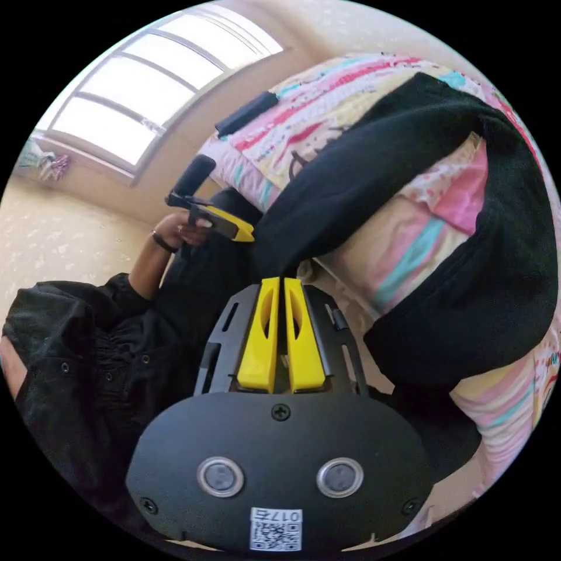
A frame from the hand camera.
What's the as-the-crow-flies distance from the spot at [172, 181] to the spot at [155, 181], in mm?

185 millimetres

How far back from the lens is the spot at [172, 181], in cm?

126.7 centimetres

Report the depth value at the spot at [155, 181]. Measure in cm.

115.7 centimetres

